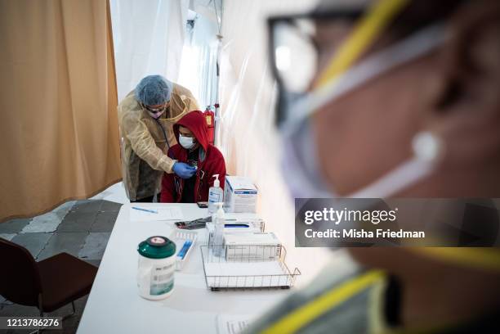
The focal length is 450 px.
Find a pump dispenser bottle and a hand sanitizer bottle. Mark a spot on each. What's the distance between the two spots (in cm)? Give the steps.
Pump dispenser bottle: at (215, 194), depth ≈ 198.5 cm
Hand sanitizer bottle: at (218, 230), depth ≈ 167.7 cm
Offset in the image plane ≈ 11.9 cm
Depth offset = 198.5 − 167.7 = 30.8 cm
Distance = √(offset in the image plane² + depth offset²) = √(11.9² + 30.8²) = 33.0 cm
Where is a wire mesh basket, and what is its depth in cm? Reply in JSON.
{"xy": [247, 268], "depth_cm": 155.0}
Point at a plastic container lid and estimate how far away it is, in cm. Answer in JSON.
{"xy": [157, 247], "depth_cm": 131.4}
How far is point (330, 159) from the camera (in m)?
0.652
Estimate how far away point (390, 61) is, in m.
0.605
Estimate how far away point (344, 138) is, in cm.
63.5
